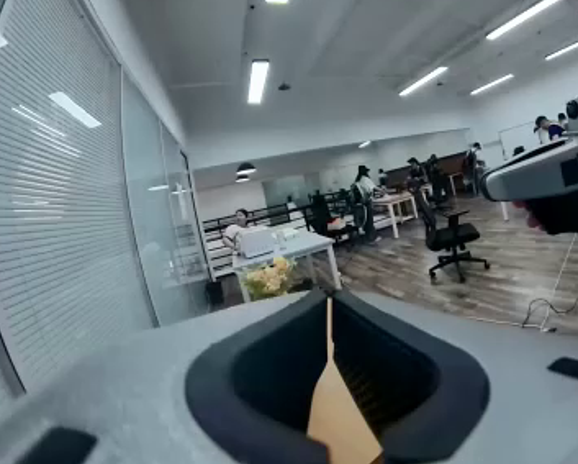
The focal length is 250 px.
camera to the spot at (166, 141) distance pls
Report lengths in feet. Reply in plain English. Roughly 8.8 feet.
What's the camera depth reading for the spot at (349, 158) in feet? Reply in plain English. Depth: 17.1 feet.
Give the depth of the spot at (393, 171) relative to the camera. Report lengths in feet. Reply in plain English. Close to 17.4 feet.
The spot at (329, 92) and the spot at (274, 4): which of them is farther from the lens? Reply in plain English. The spot at (329, 92).
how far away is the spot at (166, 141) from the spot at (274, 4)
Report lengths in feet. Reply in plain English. approx 7.2 feet
